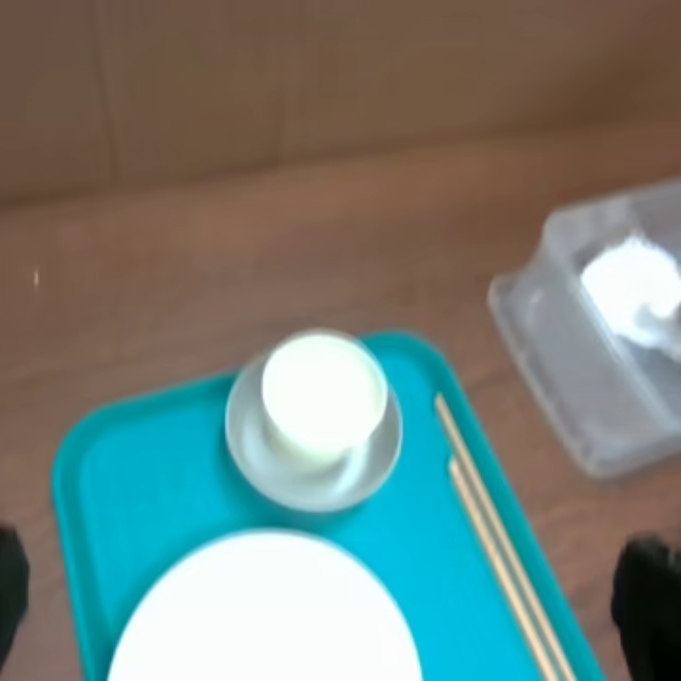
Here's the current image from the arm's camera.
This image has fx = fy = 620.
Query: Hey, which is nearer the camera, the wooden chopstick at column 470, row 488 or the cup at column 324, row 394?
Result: cup
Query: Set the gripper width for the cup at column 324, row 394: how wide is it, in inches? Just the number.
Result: 3.1
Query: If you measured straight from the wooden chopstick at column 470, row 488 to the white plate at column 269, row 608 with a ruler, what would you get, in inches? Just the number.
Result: 6.6
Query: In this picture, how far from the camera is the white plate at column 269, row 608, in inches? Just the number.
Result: 15.5
